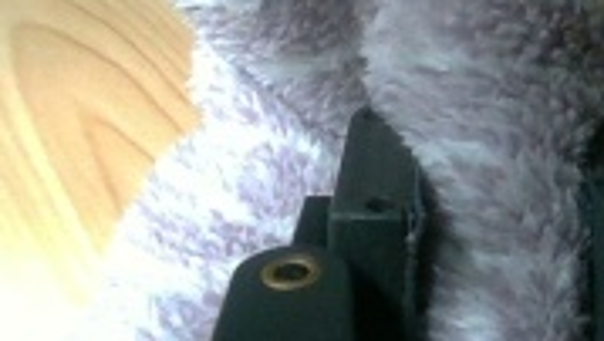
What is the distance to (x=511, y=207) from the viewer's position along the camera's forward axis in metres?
0.082

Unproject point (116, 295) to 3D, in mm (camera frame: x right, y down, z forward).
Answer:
(-27, 18, 115)

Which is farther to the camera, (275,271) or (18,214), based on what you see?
(18,214)

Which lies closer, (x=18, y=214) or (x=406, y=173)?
(x=406, y=173)

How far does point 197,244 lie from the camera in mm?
115

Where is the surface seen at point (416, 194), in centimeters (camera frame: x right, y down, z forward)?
(1.3, 0.3, 8.2)

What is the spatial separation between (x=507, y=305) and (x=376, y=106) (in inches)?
1.20

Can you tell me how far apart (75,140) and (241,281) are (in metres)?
0.103

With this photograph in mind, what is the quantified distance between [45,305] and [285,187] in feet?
0.200

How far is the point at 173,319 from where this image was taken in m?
0.109

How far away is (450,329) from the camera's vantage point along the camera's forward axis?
0.082 m

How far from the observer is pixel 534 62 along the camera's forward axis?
3.37 inches

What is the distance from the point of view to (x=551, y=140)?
85mm

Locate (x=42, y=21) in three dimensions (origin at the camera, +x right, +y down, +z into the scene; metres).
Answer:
(-0.062, -0.037, 0.188)

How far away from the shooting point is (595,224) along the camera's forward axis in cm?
8.0

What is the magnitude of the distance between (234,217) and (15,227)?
0.063m

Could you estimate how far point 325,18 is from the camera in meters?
0.097

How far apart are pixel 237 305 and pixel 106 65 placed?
0.119m

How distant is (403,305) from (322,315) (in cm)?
1.4

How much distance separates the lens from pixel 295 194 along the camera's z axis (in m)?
0.108

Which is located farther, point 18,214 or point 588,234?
point 18,214
